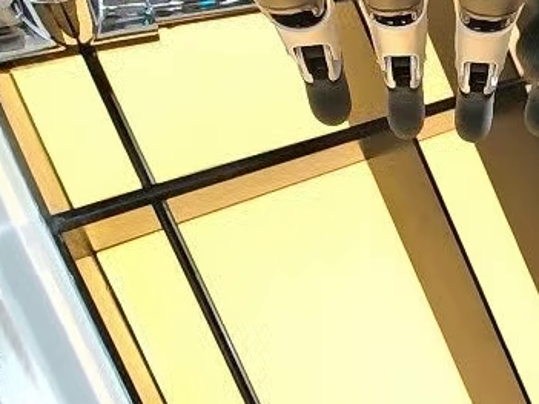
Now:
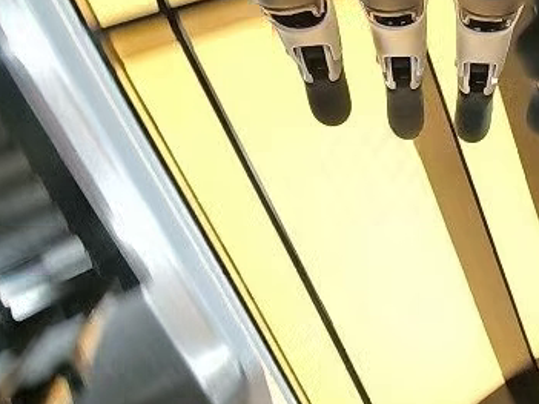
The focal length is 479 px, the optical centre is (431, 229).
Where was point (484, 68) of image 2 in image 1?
on the gripper
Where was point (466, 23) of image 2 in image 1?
on the gripper
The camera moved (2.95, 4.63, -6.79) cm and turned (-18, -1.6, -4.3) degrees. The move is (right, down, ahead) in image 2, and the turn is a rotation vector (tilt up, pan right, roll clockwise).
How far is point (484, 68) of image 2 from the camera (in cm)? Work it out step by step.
In image 1: it moves with the camera, so can't triangulate
Depth ≈ 16.9 cm
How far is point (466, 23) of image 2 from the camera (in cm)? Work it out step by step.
In image 1: it moves with the camera, so can't triangulate
Depth ≈ 15.0 cm
